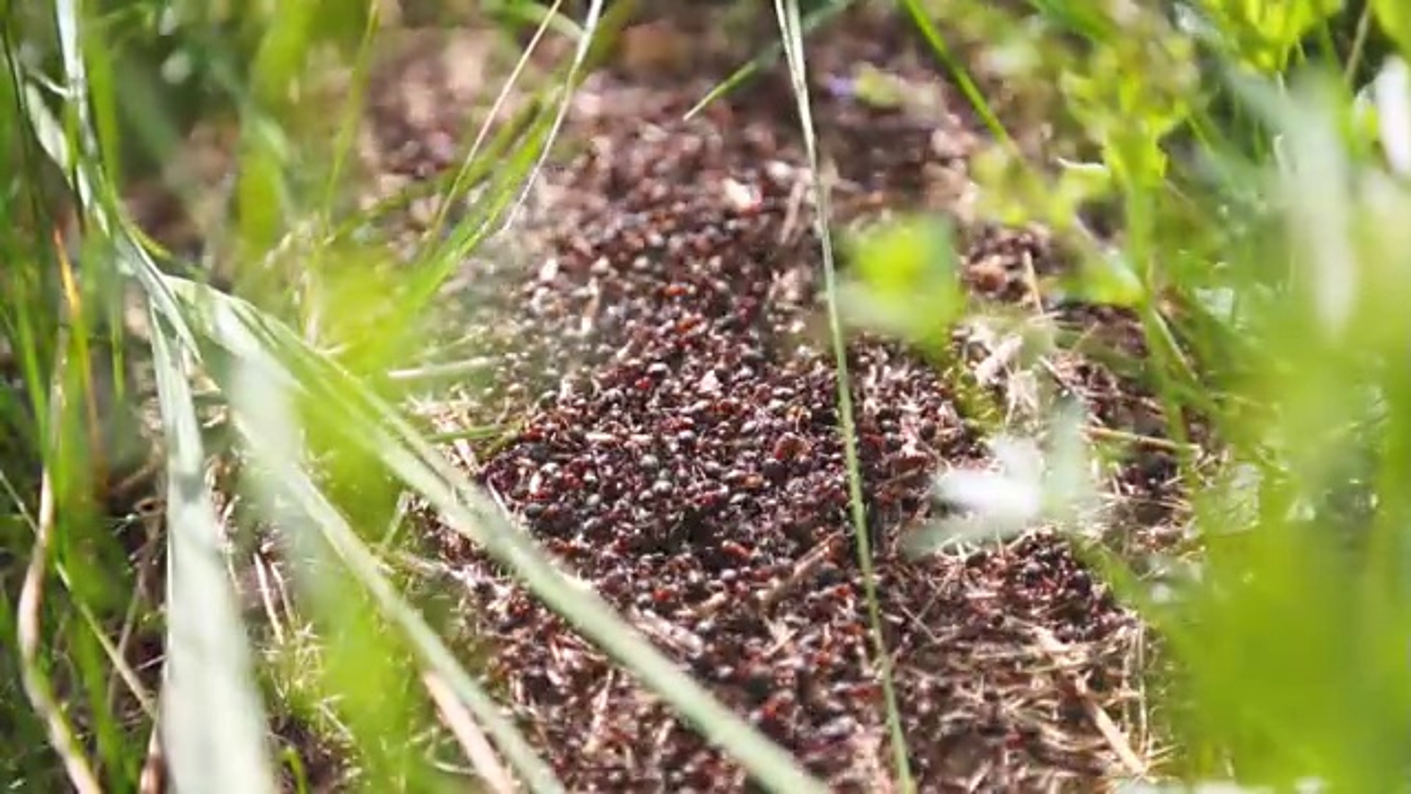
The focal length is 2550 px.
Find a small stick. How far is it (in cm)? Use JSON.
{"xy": [1092, 706], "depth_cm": 52.0}
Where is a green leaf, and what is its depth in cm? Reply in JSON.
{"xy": [905, 281], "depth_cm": 46.6}
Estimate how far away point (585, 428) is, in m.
0.57
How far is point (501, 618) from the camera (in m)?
0.53
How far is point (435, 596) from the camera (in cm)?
53.9
